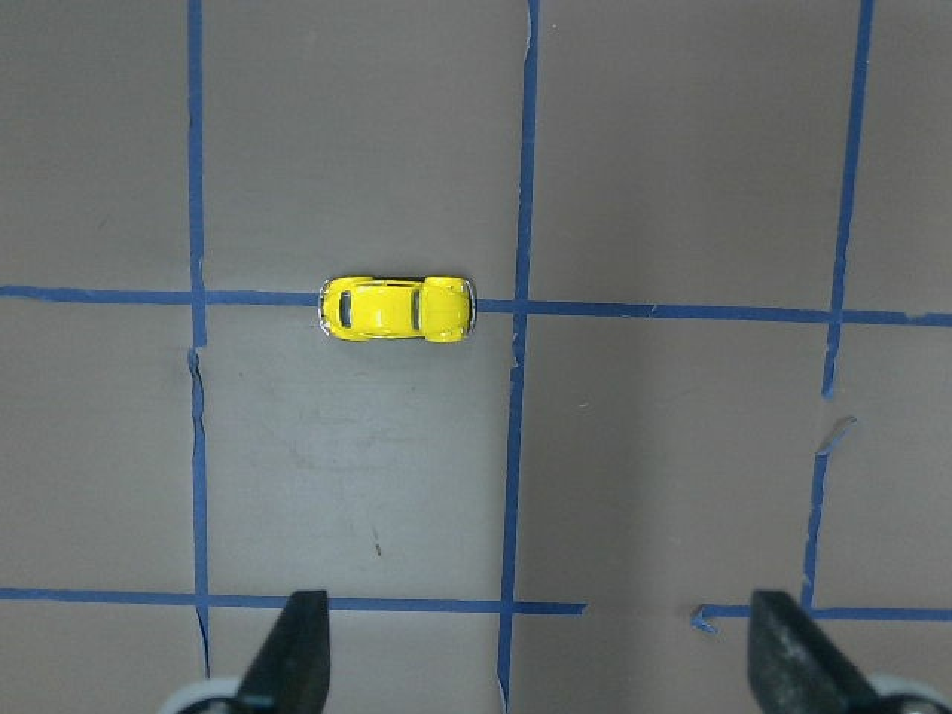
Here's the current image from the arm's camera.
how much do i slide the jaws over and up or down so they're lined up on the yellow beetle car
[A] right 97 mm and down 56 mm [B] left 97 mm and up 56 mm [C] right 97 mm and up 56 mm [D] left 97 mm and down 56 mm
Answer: B
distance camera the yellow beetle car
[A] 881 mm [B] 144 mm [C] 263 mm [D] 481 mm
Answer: D
